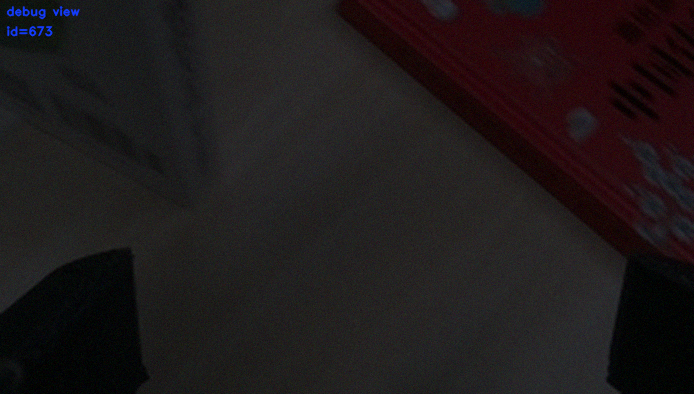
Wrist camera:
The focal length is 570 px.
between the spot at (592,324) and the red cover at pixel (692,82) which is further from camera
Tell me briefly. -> The red cover at pixel (692,82), I'd say.
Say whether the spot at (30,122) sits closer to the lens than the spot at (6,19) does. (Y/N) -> N
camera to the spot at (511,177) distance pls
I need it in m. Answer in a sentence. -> I'd estimate 0.173 meters.
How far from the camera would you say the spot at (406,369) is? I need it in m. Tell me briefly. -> Around 0.139 meters.
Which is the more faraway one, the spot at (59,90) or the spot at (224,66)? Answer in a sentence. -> The spot at (224,66) sits farther back.
